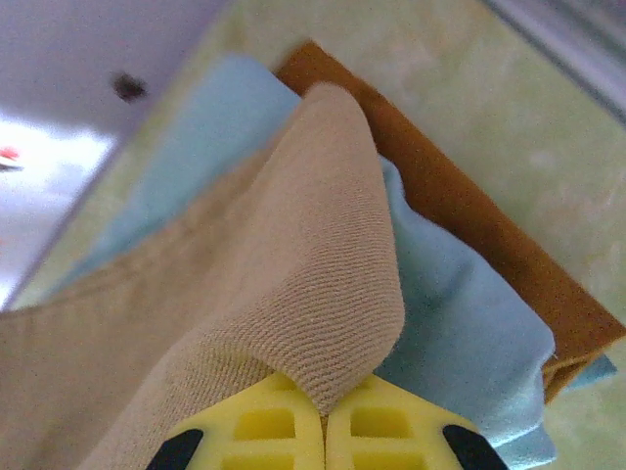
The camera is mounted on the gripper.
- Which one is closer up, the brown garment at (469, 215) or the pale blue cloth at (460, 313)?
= pale blue cloth
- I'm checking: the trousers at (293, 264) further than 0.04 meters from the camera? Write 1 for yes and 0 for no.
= 1
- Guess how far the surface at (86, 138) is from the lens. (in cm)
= 41.7
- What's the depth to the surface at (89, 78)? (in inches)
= 14.4
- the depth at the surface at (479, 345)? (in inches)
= 6.2
